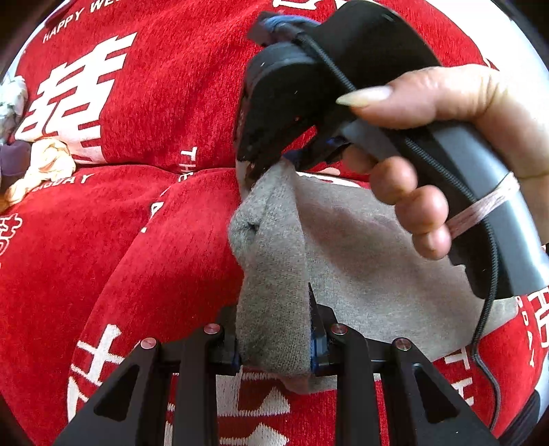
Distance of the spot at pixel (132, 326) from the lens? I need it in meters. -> 0.127 m
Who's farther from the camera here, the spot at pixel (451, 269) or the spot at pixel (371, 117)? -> The spot at pixel (451, 269)
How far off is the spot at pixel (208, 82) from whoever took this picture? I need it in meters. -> 0.250 m
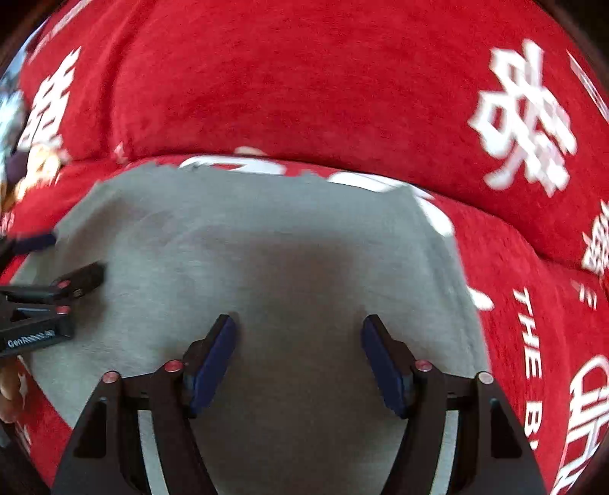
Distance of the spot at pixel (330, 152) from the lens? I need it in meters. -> 0.238 m
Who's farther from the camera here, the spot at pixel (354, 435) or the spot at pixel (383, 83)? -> The spot at pixel (383, 83)
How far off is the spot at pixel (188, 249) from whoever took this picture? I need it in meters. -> 0.160 m
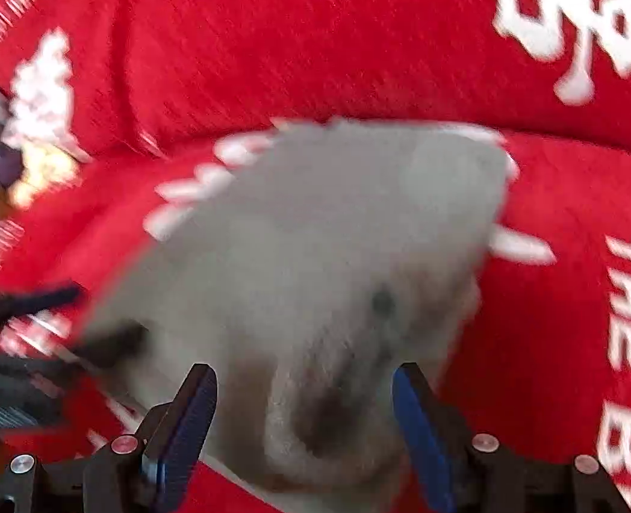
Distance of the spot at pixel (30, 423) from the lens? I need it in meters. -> 0.112 m
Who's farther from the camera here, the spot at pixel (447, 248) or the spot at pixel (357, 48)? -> The spot at pixel (357, 48)
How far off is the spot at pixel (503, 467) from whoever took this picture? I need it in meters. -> 0.061 m
